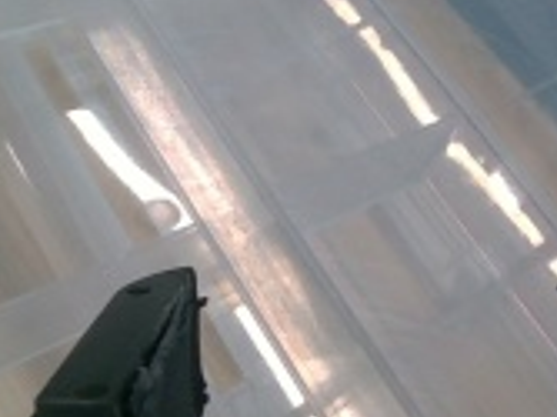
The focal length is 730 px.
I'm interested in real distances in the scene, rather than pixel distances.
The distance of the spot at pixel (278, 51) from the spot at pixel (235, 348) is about 0.159 m.
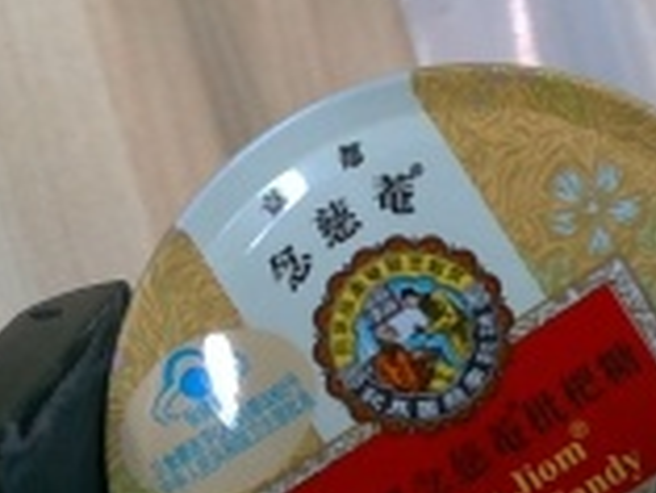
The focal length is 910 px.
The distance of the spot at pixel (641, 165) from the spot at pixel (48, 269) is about 0.168 m.
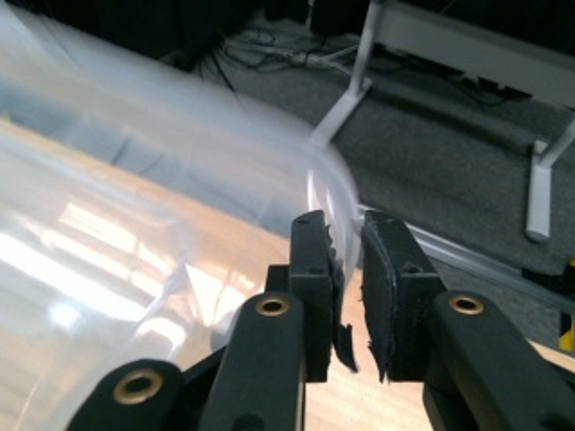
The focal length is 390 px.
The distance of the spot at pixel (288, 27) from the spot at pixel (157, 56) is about 0.683 m.
